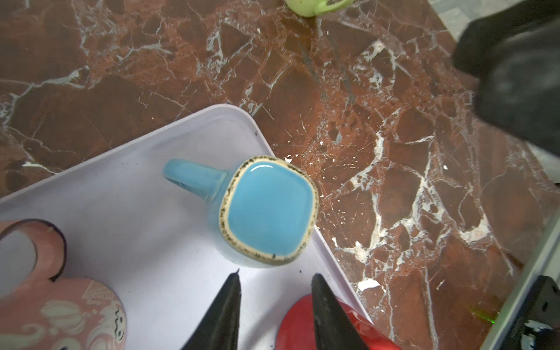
If the blue mug seen at (261, 197) and the pink ghost-patterned mug seen at (67, 314) were both pushed rightward across the camera's view, which of the blue mug seen at (261, 197) or the pink ghost-patterned mug seen at (67, 314) would be in the lead?
=> The blue mug
If the pink ghost-patterned mug seen at (67, 314) is dragged toward the blue mug seen at (261, 197), which side of the pink ghost-patterned mug seen at (67, 314) leads, left or right?
=> Right
